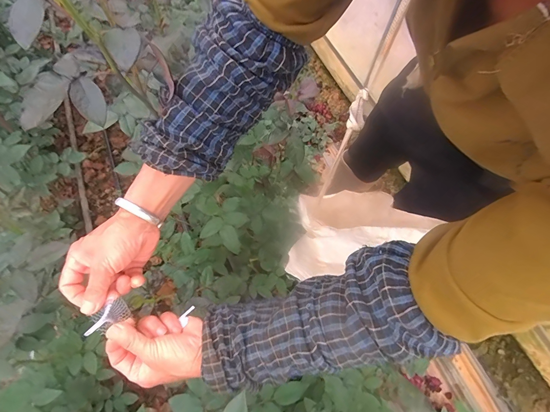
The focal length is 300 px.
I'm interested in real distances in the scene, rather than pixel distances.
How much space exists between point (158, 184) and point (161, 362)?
0.603 feet

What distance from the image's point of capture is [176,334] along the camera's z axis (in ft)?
1.07

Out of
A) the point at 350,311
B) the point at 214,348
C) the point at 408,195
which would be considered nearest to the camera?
the point at 350,311

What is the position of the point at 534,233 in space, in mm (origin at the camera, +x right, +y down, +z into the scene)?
(145, 15, 166)

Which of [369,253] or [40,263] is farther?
[40,263]

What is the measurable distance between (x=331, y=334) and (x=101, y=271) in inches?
9.23

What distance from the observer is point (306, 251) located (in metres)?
0.56

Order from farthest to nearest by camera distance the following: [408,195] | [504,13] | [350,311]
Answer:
[408,195] > [350,311] > [504,13]

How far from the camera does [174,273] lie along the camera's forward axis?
22.12 inches

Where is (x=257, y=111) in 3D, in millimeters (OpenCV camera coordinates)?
(-19, -102, 320)

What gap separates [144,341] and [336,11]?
14.83 inches

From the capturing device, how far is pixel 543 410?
89.8 cm

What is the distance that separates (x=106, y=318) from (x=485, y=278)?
0.34m

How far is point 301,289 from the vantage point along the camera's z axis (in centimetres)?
32.4

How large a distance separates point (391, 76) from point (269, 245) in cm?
85.6

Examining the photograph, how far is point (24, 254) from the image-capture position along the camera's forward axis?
0.37 metres

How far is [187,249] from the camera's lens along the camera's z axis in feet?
2.03

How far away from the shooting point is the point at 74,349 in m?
0.52

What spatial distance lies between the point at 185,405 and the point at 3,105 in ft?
2.46

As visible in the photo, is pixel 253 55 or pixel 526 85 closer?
pixel 526 85

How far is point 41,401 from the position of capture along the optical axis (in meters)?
0.42

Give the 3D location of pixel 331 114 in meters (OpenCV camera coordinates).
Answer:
(0.259, -0.415, 1.351)

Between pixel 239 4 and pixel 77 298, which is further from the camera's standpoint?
pixel 77 298
